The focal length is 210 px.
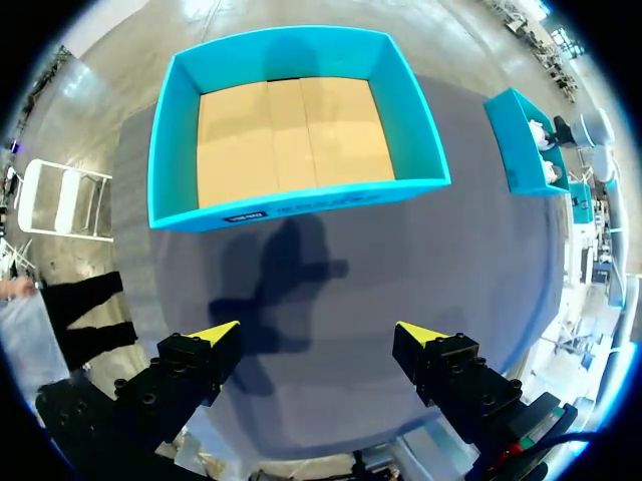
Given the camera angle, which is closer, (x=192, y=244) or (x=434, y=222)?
(x=192, y=244)

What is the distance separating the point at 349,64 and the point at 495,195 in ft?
1.540

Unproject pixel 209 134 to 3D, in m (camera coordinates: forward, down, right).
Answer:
(0.313, -0.203, -0.202)

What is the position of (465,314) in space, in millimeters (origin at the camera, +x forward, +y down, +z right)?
(397, 163, 348)

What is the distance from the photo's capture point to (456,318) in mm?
393

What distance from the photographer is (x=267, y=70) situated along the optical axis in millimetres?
290

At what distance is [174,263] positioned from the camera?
0.318 meters

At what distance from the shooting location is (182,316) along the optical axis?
32.2cm

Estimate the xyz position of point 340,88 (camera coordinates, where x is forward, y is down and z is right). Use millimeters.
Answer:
(341, -317, 43)

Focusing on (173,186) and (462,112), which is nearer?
(173,186)

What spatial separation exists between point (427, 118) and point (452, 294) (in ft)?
1.162

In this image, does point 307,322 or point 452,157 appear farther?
point 452,157

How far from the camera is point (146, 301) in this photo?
1.020 ft

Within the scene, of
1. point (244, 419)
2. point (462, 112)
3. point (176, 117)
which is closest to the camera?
point (176, 117)

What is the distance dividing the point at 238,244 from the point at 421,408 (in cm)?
60.7

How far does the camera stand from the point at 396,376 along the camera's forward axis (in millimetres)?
379

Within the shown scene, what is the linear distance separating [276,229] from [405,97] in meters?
0.304

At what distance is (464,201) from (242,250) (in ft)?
1.533

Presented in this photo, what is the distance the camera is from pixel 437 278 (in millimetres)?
381

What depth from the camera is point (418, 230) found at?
371mm

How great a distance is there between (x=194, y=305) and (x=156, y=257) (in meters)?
0.117

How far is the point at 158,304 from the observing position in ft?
1.033

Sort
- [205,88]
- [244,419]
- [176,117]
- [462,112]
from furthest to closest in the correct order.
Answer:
[462,112] > [244,419] > [205,88] > [176,117]
